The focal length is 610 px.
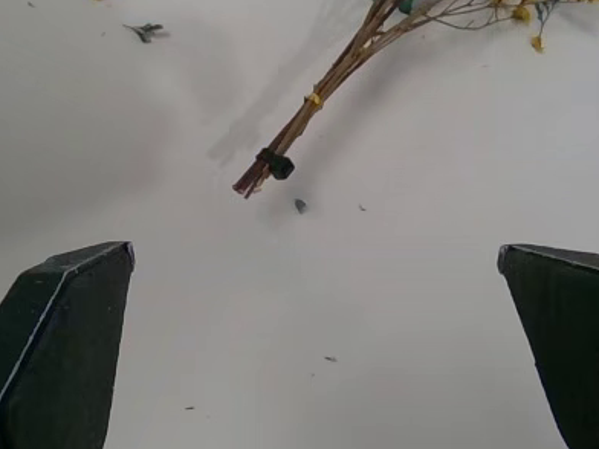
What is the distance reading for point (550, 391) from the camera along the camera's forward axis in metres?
0.092

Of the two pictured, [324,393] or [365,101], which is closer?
[324,393]

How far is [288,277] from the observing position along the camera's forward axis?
0.872ft

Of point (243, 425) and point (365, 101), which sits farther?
point (365, 101)

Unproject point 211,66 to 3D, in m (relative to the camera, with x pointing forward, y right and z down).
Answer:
(0.288, -0.042, -0.076)

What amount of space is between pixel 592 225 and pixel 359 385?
161mm

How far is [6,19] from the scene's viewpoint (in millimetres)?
261

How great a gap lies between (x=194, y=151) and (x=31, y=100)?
74mm

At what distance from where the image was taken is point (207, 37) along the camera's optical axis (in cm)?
29.2

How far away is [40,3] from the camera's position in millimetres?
269

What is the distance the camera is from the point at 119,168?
0.258m

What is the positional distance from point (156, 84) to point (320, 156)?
8.3 cm

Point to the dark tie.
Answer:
(274, 165)

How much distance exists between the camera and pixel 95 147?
0.257 metres

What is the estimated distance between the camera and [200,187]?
267 mm

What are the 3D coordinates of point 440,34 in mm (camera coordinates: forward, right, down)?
(334, 78, -105)

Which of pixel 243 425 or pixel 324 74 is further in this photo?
pixel 324 74

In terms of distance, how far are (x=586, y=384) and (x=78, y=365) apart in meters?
0.066
